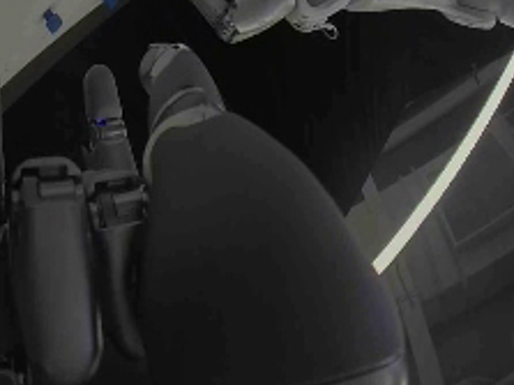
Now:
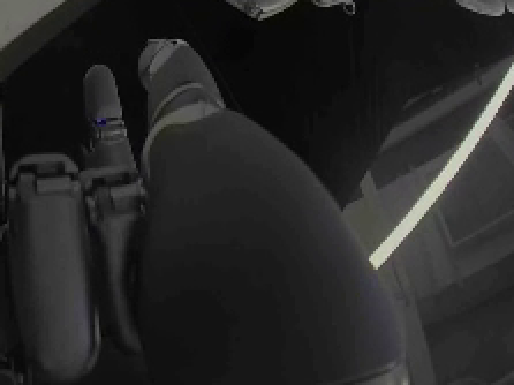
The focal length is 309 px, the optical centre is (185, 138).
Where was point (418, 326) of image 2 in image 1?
[424, 327]
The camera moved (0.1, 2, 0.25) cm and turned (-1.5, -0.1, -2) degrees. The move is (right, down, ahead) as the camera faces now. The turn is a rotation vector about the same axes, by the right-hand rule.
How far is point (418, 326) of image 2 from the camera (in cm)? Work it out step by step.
In image 1: (424, 327)
Lens distortion: too large to triangulate
Estimated depth ≈ 206.1 cm
